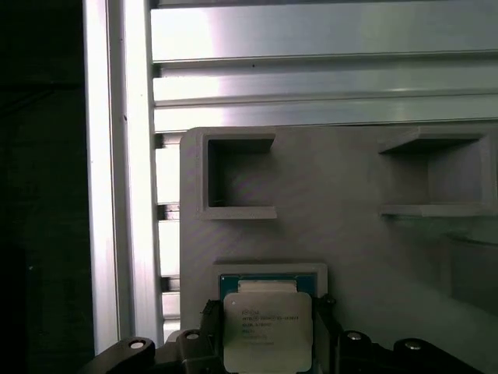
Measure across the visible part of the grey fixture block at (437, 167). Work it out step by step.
Actual span ≈ 3.8 cm
Endpoints: (437, 126), (439, 216)
Apparent span = √((439 - 437)² + (216 - 126)²) = 90 px
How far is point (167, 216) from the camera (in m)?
0.17
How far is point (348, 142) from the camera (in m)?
0.17
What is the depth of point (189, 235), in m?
0.17
